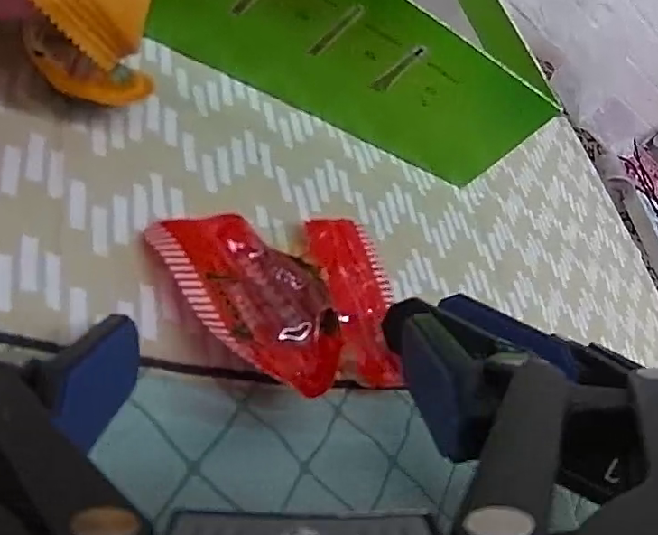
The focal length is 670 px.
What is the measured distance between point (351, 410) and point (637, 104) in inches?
52.73

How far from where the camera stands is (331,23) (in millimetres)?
239

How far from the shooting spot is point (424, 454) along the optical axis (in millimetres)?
220

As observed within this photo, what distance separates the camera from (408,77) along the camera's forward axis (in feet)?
0.889

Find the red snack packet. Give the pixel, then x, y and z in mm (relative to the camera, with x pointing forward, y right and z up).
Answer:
[275, 301], at (191, -15, -10)

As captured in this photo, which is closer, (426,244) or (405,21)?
(405,21)

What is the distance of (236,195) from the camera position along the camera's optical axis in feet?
0.728

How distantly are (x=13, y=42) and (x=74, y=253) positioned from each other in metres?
0.074

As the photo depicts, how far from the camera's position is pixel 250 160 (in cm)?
23.6

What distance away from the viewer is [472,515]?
0.219ft

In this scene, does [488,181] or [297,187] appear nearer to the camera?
[297,187]

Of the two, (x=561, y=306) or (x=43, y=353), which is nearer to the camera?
(x=43, y=353)

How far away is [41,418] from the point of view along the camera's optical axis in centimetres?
8.1

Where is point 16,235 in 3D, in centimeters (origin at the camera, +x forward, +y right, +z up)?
(15.5, -7.7, 0.6)

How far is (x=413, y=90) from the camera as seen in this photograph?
0.909 feet

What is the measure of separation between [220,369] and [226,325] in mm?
13

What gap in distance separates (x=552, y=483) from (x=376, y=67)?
21.8 centimetres

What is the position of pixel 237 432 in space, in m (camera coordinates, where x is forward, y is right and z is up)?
(0.174, -0.024, -0.044)
